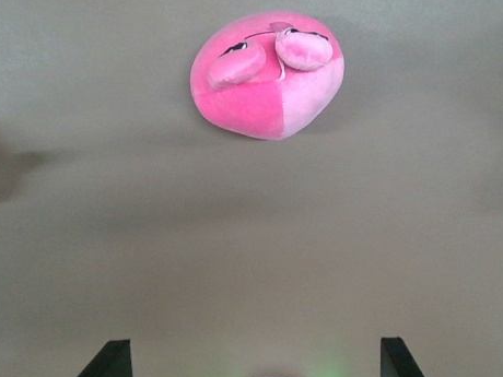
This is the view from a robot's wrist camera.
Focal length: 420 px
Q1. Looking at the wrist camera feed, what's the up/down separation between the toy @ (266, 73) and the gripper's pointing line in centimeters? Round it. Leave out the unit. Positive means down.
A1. -15

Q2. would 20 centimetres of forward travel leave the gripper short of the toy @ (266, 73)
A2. Yes

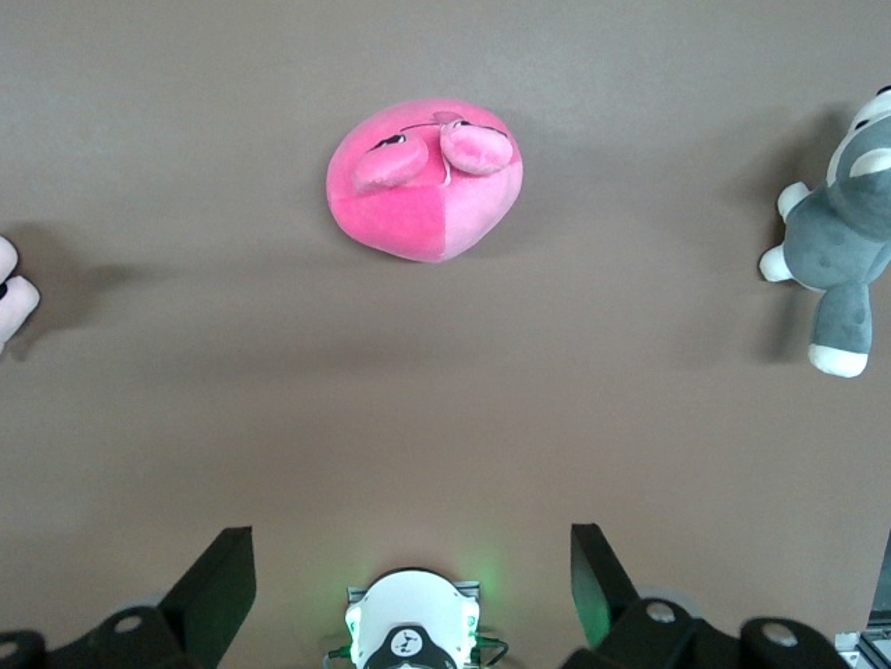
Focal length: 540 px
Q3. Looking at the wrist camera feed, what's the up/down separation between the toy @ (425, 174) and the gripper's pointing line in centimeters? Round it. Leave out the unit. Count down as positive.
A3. -16

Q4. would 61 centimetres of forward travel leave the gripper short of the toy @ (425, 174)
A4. No

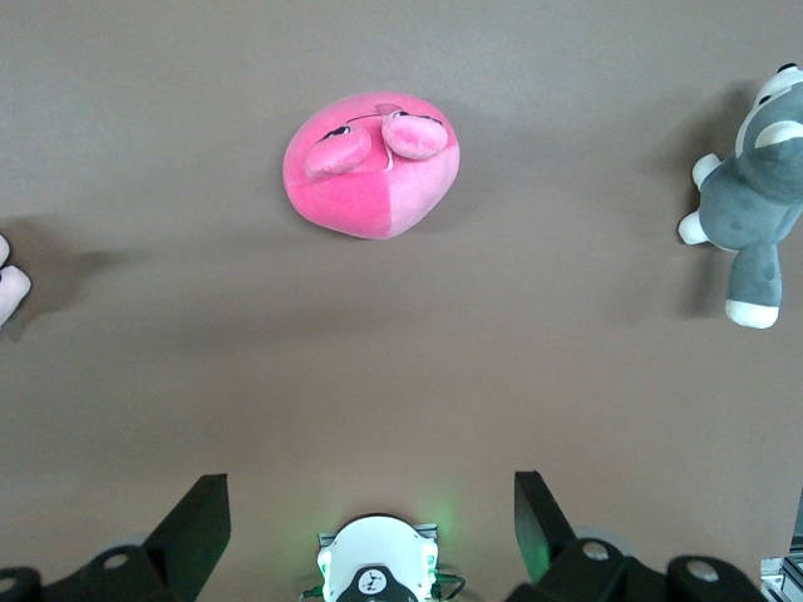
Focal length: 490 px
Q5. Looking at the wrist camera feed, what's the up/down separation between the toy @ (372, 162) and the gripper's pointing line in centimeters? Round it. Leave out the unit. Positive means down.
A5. -15

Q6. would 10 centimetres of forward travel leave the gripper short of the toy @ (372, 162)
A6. Yes

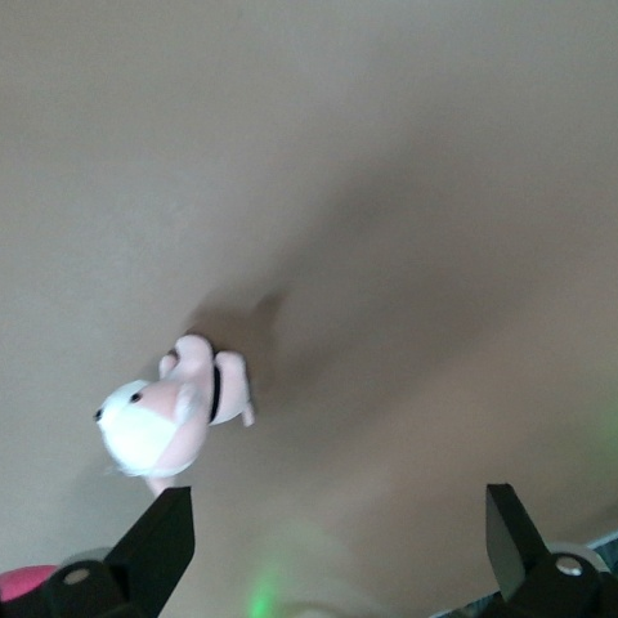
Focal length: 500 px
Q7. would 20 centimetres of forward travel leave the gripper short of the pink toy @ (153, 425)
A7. Yes

